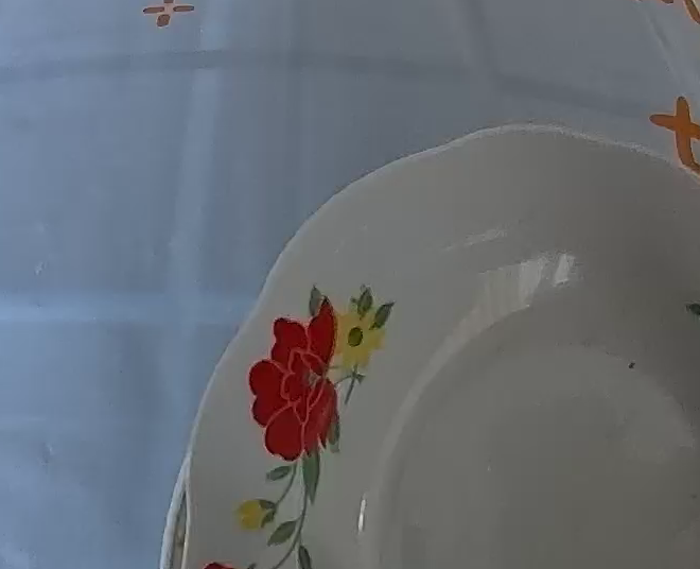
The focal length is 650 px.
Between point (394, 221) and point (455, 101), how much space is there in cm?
11.8

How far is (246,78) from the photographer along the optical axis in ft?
0.751

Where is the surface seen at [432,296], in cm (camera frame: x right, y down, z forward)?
(1.8, 0.2, 14.1)

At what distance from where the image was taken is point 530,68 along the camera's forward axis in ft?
0.815

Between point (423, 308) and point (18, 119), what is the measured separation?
16.9cm

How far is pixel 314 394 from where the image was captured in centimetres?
12.0

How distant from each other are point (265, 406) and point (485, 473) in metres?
0.059

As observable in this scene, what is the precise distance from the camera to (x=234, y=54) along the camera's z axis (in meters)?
0.235

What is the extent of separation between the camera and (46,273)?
0.187 meters

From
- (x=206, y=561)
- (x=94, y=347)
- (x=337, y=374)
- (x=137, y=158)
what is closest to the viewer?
(x=206, y=561)

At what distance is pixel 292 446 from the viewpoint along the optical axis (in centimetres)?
11.5

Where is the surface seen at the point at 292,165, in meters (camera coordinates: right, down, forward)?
(-0.018, -0.040, 0.212)

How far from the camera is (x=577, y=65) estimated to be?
254 mm

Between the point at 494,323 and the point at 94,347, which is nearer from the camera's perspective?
the point at 494,323

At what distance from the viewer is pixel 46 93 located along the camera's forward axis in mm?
221

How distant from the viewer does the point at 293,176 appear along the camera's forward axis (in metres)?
0.210

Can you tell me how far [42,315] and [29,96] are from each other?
9.7 cm

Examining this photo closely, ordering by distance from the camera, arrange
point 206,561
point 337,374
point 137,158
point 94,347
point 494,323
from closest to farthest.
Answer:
1. point 206,561
2. point 337,374
3. point 494,323
4. point 94,347
5. point 137,158

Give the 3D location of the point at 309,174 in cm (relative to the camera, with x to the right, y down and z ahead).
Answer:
(-1.3, -3.6, 21.1)

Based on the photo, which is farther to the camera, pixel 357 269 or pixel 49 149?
pixel 49 149

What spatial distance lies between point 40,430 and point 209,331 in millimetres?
56

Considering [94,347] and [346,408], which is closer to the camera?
[346,408]

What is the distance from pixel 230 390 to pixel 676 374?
11.8 centimetres
